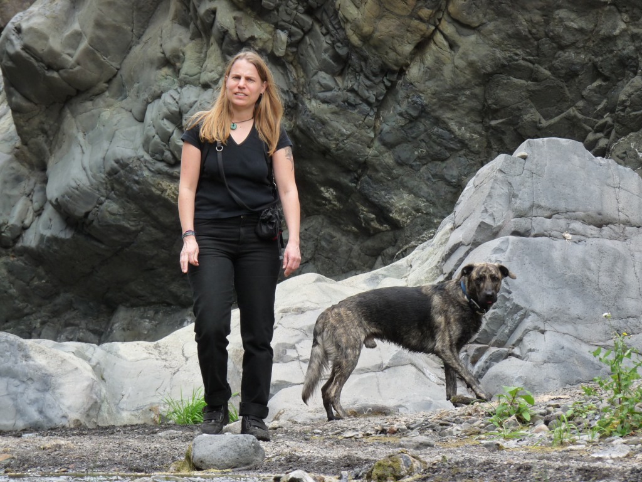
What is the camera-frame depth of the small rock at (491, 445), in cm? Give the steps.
Opposite edges: (482, 446), (503, 445)
Real span across the view ≈ 8.7 cm
Apparent span = √((503 − 482)² + (446 − 445)²) = 21 px
Focal length ≈ 3540 px
Distance from the camera = focal length × real span ÷ apparent span = 3540 × 8.7 ÷ 21 = 1466.6 cm
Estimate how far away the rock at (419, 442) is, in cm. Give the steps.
Opposite edges: (399, 442), (434, 442)
Real span across the view ≈ 14.9 cm
Apparent span = 434 − 399 = 35 px
Distance from the camera = focal length × real span ÷ apparent span = 3540 × 14.9 ÷ 35 = 1507.0 cm
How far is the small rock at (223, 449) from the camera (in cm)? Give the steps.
Opposite edges: (189, 453), (264, 449)
Real span across the view ≈ 30.2 cm
Apparent span = √((264 − 189)² + (453 − 449)²) = 75 px
Distance from the camera = focal length × real span ÷ apparent span = 3540 × 30.2 ÷ 75 = 1425.4 cm
